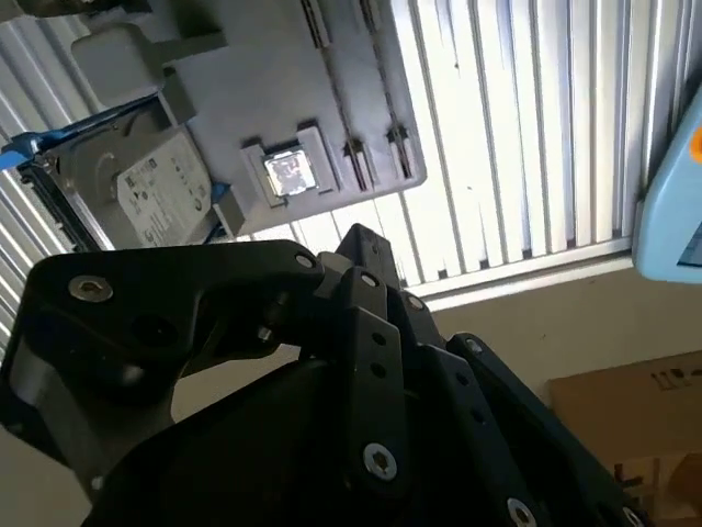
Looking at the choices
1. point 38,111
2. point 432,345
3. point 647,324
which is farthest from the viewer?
point 647,324

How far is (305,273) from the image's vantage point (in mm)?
106

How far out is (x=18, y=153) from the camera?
19.1cm

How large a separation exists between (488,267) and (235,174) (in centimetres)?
24.5

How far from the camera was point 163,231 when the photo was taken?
0.277 meters

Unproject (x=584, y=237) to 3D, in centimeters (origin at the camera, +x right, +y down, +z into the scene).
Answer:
(21.1, -2.3, 39.0)

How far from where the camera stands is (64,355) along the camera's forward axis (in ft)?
0.218

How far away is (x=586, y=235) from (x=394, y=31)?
0.800ft

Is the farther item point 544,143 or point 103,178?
point 544,143

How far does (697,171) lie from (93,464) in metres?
0.409

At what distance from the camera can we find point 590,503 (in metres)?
0.074

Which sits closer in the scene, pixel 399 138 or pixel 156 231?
pixel 156 231

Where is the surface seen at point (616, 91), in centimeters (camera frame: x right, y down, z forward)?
(20.3, -13.0, 32.7)

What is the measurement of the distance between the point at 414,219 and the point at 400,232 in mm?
17

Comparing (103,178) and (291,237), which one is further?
(291,237)

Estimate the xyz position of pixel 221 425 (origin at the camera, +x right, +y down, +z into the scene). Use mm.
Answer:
(-19, 25, 65)

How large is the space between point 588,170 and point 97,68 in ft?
1.159

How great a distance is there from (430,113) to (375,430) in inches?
12.27

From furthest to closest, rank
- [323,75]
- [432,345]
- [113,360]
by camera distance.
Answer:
1. [323,75]
2. [432,345]
3. [113,360]

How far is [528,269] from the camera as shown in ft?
1.339

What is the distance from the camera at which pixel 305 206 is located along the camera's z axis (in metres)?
0.369

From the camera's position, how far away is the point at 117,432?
0.065 metres

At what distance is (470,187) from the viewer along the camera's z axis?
36.9 centimetres
